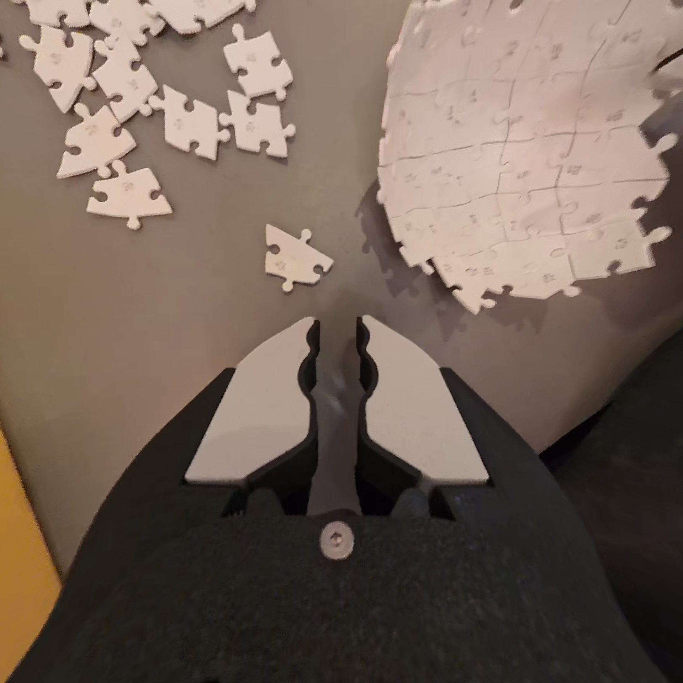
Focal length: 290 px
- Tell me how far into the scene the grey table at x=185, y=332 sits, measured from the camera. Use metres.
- 0.156 m
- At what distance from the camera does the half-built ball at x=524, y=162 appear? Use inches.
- 5.9 in
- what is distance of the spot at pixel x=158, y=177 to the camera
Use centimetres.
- 15.2 cm
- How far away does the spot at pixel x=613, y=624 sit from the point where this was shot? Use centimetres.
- 4.3 cm
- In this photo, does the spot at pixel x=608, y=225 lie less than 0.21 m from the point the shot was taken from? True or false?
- true
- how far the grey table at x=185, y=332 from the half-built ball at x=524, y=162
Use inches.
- 7.9 in
